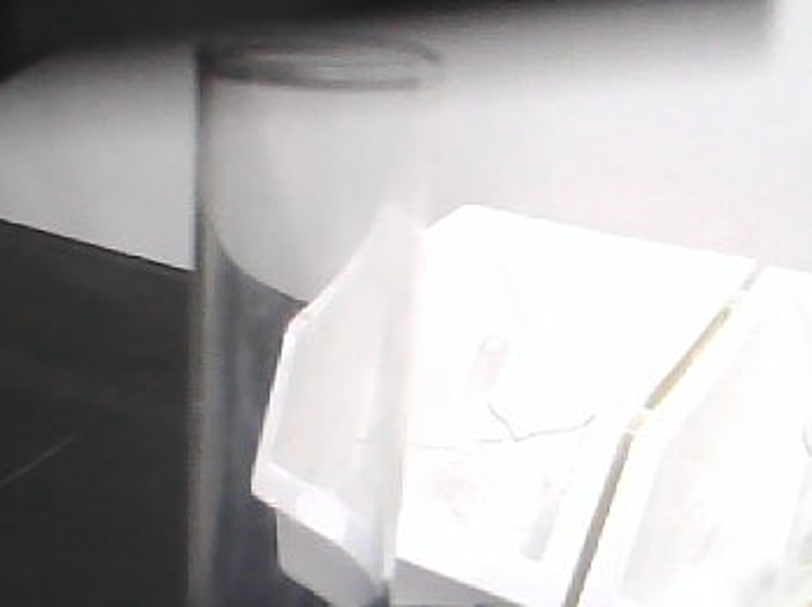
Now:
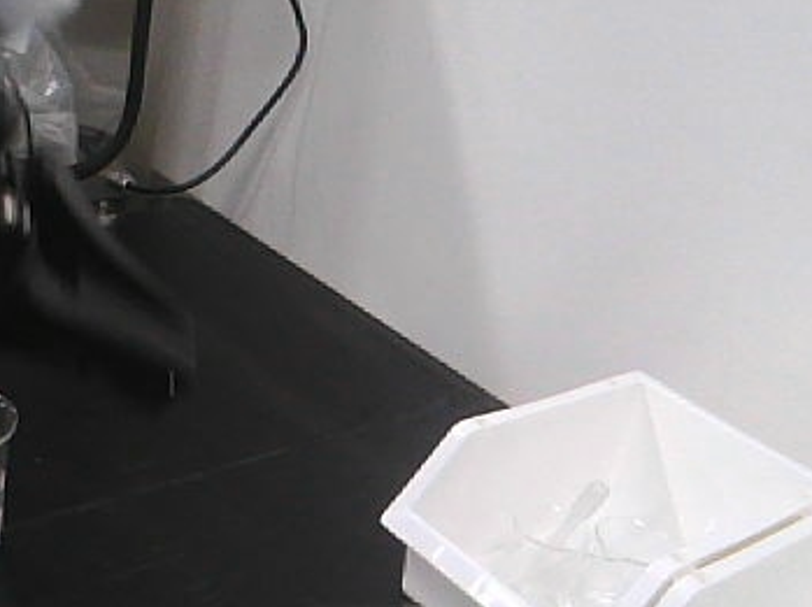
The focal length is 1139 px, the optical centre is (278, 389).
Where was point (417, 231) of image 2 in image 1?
[148, 133]
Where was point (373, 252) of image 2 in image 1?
[104, 177]
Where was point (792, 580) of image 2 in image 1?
[745, 387]
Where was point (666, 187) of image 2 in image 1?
out of view
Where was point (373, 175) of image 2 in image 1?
[73, 83]
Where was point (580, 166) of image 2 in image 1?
out of view
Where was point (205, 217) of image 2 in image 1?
out of view
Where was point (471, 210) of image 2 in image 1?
hidden
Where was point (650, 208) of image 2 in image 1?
hidden
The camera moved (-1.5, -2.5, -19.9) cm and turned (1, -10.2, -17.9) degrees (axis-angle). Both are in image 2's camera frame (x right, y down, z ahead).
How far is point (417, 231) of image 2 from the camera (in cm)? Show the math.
In image 1: (148, 133)
Lens distortion: small
With the camera's turn undone = (148, 133) rotated by (-1, 10.2, 17.9) degrees = (430, 157)
Parallax in y = 157 − 231 = -74 px
Pixels from centre = 157 − 389 = -232 px
Depth = (focal length × move down − pixels from centre × move ahead) ÷ parallax = (1139 × (-2.5) − (-232) × (-19.9)) ÷ (-74) = (-2847.5 − 4616.8) ÷ (-74) = -7464.3 ÷ (-74) = 100.9 cm
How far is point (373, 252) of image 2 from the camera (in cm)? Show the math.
In image 1: (104, 177)
Lens distortion: small
With the camera's turn undone = (104, 177) rotated by (-1, 10.2, 17.9) degrees = (375, 187)
Parallax in y = 187 − 252 = -65 px
Pixels from centre = 187 − 389 = -202 px
Depth = (focal length × move down − pixels from centre × move ahead) ÷ parallax = (1139 × (-2.5) − (-202) × (-19.9)) ÷ (-65) = (-2847.5 − 4019.8) ÷ (-65) = -6867.3 ÷ (-65) = 105.7 cm
